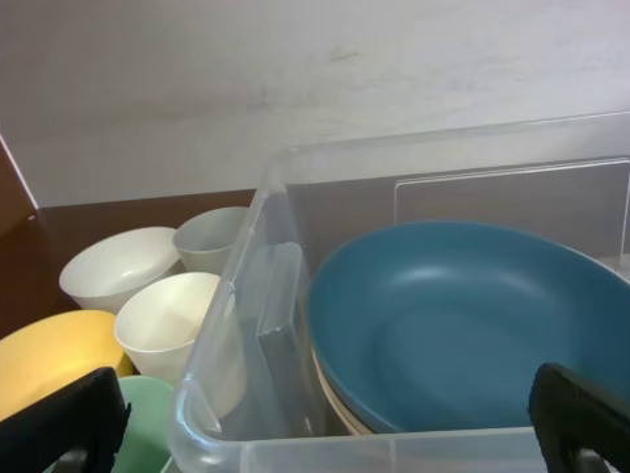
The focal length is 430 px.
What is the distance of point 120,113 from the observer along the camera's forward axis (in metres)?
0.635

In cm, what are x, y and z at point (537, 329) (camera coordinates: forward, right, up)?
(27.9, 15.0, -6.2)

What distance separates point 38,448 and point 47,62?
0.696 meters

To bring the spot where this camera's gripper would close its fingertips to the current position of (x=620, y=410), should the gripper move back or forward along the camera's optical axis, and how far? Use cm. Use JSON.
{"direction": "back", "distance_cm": 2.7}

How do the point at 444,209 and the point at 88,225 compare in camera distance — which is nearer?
the point at 444,209

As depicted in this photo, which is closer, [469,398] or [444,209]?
[469,398]

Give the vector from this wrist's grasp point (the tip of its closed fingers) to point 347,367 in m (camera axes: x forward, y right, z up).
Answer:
(0.161, 0.017, -0.045)

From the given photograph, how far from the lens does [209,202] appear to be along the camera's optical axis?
0.645 m

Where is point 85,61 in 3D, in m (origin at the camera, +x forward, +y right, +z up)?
(0.604, -0.319, 0.245)

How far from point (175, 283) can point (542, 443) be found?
264 millimetres

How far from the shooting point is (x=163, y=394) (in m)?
0.223

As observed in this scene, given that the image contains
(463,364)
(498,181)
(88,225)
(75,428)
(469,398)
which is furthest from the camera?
(88,225)

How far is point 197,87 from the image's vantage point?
59.9 centimetres

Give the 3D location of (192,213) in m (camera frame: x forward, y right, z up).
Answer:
(0.621, -0.176, 0.033)

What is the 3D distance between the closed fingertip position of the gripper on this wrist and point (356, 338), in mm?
187

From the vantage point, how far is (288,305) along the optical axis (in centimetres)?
24.3

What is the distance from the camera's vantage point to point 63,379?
1.151 ft

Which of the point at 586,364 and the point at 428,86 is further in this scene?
the point at 428,86

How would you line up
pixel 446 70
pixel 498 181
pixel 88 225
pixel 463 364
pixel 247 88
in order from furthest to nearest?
pixel 88 225 → pixel 247 88 → pixel 446 70 → pixel 498 181 → pixel 463 364

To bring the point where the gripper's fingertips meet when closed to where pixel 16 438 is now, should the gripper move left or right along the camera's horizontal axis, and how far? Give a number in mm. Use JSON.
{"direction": "left", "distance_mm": 49}

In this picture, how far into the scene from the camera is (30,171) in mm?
706

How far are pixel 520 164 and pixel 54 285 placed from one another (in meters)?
0.514

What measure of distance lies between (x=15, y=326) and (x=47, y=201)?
0.351 meters

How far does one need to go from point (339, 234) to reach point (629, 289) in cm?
21.8

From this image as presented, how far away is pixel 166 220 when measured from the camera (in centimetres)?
61.8

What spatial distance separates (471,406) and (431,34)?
1.488 feet

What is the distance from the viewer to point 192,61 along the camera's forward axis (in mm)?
582
